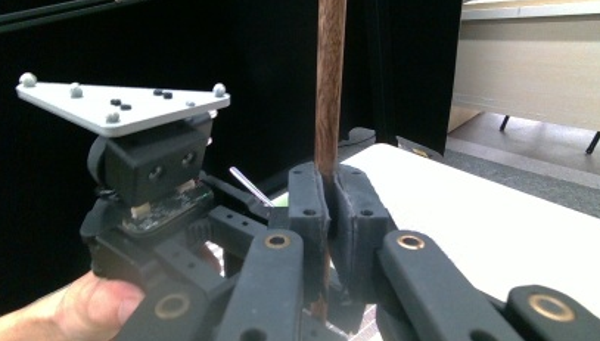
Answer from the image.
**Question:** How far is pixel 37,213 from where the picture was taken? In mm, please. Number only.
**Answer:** 1036

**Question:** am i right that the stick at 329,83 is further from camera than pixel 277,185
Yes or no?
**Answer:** no

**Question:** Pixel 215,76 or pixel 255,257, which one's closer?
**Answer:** pixel 255,257

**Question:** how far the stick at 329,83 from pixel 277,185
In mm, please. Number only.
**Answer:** 1509

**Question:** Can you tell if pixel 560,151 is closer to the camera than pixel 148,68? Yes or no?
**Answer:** no

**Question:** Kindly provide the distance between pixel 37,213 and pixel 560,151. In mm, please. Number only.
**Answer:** 2261

